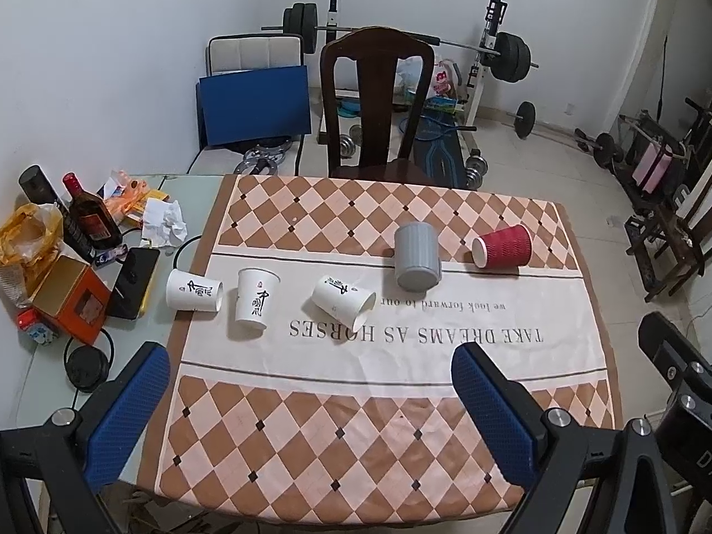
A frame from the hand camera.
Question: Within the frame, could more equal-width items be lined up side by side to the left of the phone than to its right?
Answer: No

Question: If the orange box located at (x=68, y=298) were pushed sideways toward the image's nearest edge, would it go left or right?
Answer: Left

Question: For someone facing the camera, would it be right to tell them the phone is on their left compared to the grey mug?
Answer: No

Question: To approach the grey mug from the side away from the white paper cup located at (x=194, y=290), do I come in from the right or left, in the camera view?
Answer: Right

